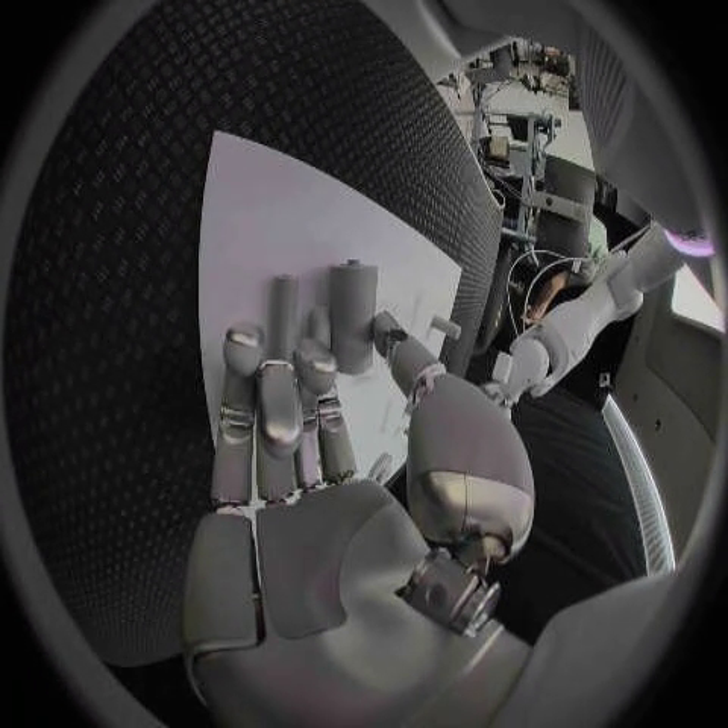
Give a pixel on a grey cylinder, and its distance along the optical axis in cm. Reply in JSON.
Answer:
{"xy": [352, 314], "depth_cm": 13.8}

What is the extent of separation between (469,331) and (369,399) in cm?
45.5

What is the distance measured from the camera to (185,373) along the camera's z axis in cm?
9.4

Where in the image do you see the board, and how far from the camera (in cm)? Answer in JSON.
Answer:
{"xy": [251, 213], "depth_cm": 9.1}

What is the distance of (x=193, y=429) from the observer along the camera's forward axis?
105 mm

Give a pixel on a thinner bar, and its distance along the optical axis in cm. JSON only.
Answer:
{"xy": [285, 304], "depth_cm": 11.1}

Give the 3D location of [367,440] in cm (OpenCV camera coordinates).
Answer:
(1.0, 8.5, 27.0)

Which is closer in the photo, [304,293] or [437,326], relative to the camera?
[304,293]

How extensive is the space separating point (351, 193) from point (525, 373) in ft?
1.401

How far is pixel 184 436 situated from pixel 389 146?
9.29 inches

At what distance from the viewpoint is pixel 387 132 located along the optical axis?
132 mm

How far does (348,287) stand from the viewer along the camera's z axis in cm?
13.2

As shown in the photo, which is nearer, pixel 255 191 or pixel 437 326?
pixel 255 191

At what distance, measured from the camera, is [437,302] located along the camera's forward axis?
0.292 metres

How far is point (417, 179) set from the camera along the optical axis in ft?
0.588

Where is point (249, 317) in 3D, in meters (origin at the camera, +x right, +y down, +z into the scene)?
(-0.066, -0.021, 0.111)

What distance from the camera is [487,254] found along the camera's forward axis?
475 mm

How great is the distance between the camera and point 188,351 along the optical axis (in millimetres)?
92

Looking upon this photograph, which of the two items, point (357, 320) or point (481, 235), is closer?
point (357, 320)

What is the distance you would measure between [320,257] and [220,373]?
0.292ft
